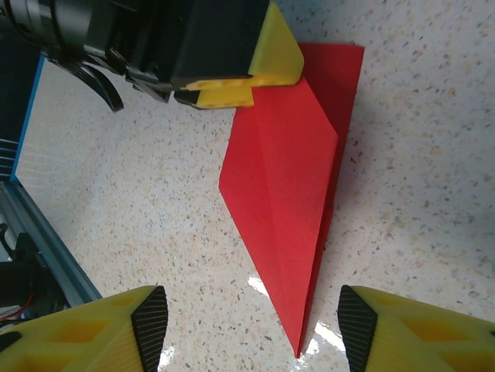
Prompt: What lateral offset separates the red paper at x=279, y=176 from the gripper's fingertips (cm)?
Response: 1.7 centimeters right

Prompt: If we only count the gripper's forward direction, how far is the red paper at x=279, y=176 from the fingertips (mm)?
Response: 99 millimeters

